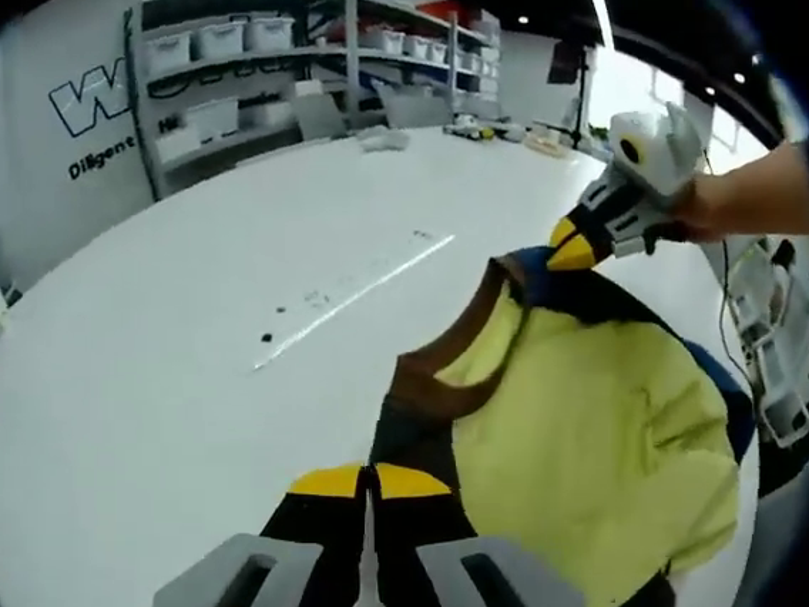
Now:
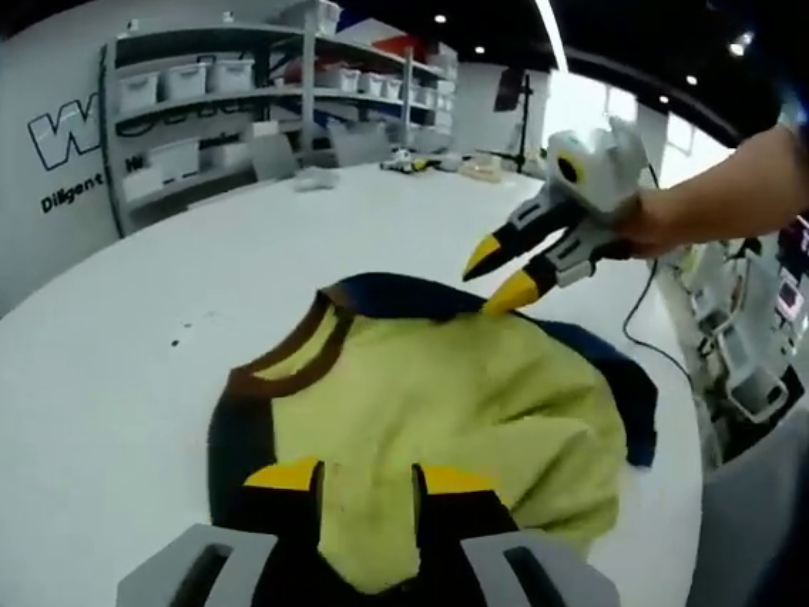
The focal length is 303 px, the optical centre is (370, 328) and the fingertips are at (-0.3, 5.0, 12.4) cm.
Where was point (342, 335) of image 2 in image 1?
[522, 330]
